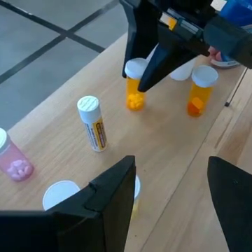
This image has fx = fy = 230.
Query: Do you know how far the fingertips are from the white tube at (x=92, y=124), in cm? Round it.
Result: Approximately 12 centimeters
